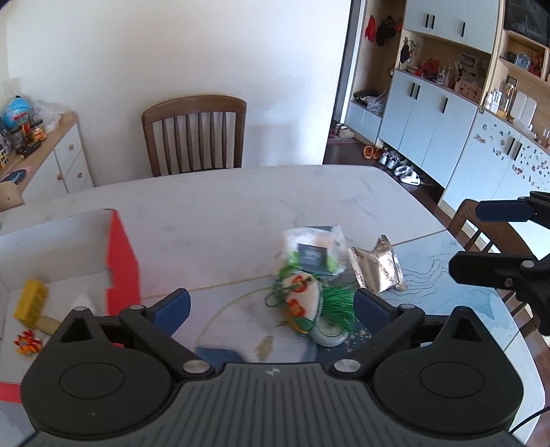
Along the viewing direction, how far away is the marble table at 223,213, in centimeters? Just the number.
46.0
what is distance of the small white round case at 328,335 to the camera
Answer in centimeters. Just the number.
28.8
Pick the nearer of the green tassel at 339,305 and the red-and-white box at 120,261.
red-and-white box
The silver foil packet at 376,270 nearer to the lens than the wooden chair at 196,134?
Yes
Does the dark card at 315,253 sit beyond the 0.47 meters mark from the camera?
No
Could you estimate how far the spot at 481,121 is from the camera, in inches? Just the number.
52.8
